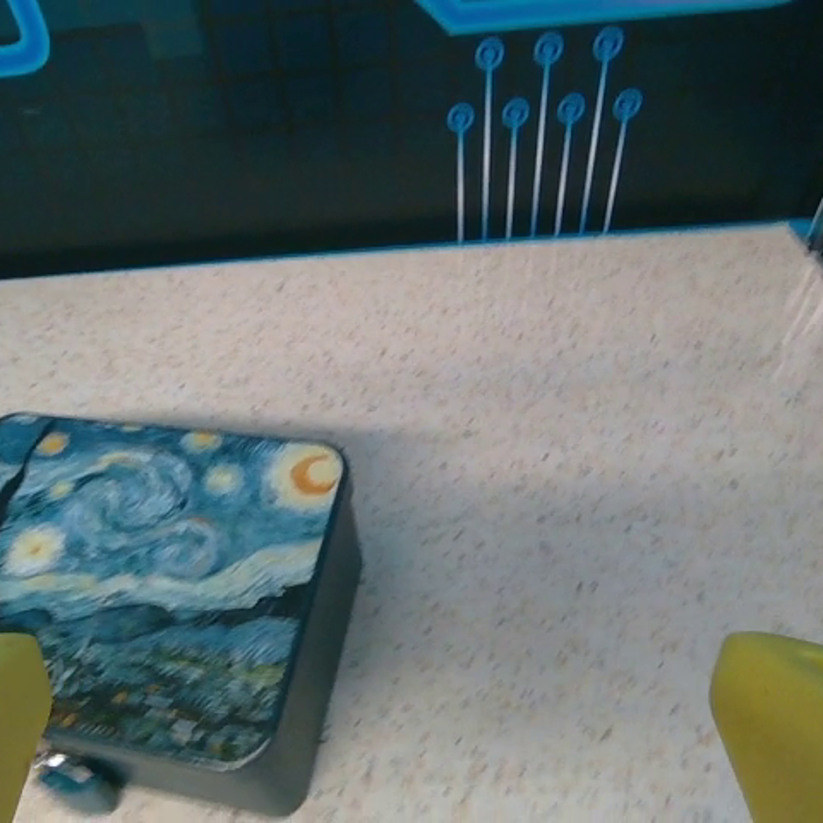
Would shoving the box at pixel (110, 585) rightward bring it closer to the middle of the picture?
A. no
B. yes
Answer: B
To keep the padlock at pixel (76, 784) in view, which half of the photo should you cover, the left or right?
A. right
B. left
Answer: A
